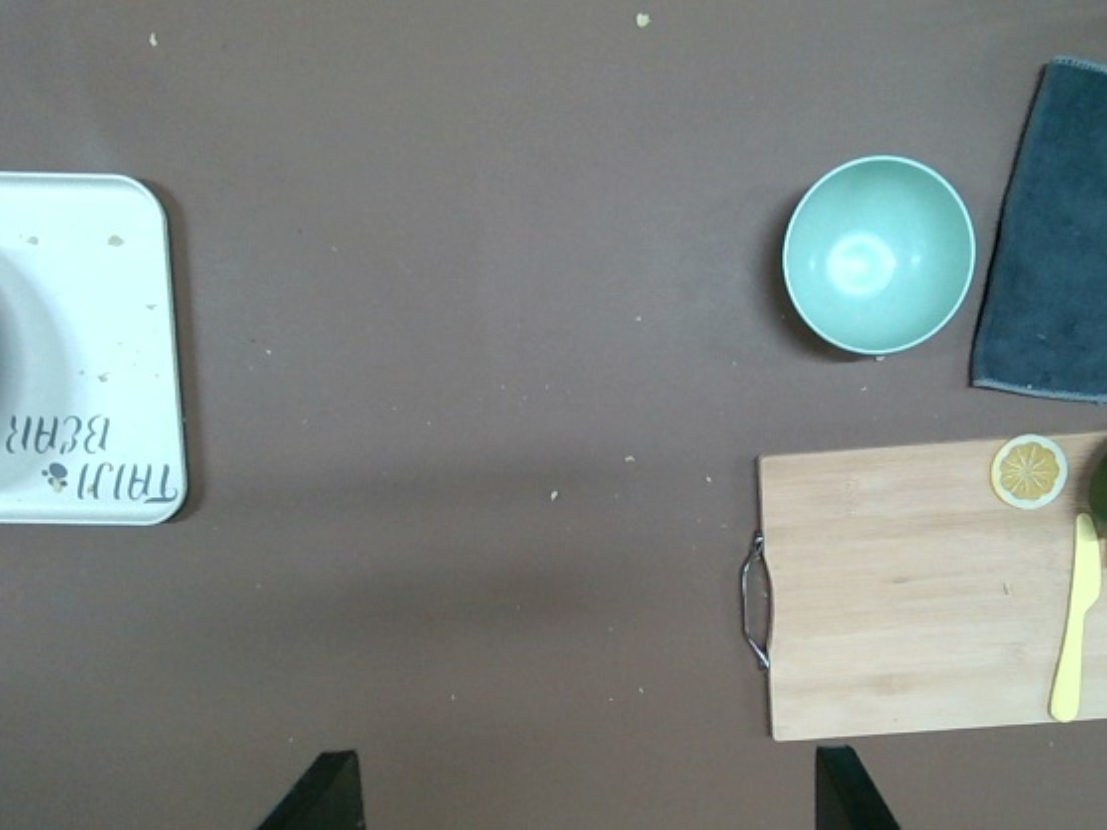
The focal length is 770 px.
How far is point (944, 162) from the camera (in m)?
0.567
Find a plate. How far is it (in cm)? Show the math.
Pixel: (90, 393)
Endpoints: (93, 176), (93, 524)
Size in the image = 524 − 176 = 348 px
Real size ≈ 26.6 cm
Distance = focal length × real size ÷ size in the image = 770 × 26.6 ÷ 348 = 58.9 cm
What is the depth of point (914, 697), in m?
0.623
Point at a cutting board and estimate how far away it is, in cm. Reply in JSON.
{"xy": [918, 592], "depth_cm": 61.0}
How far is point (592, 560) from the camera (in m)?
0.618
